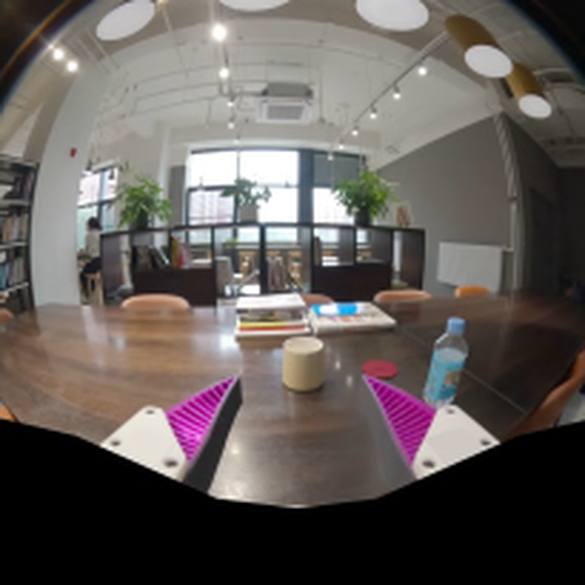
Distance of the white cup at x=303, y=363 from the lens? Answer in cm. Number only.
47.4
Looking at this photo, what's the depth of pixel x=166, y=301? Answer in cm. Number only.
114.9
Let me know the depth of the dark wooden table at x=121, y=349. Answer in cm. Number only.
61.0
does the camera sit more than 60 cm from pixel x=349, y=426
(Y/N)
N
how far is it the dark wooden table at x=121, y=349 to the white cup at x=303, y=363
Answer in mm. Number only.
560
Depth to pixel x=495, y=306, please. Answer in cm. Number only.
99.8
